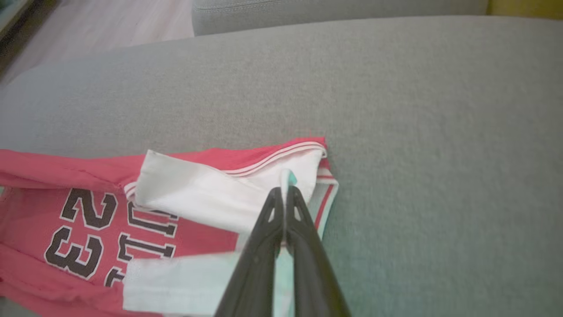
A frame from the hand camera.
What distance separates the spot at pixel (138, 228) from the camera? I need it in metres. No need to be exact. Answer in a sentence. From where the picture was taken, the spot at pixel (138, 228) is about 0.20 metres away.
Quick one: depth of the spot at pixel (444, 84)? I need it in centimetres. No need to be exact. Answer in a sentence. From where the picture was taken, the spot at pixel (444, 84) is about 20 centimetres away.
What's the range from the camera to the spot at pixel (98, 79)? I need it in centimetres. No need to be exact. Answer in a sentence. The spot at pixel (98, 79) lies at roughly 33 centimetres from the camera.
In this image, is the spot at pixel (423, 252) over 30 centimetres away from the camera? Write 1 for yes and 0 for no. 0
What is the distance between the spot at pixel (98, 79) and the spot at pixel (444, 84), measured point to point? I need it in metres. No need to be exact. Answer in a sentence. From the spot at pixel (98, 79) to the spot at pixel (444, 84) it is 0.47 metres.
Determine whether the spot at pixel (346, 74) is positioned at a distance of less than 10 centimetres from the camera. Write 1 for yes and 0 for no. 0
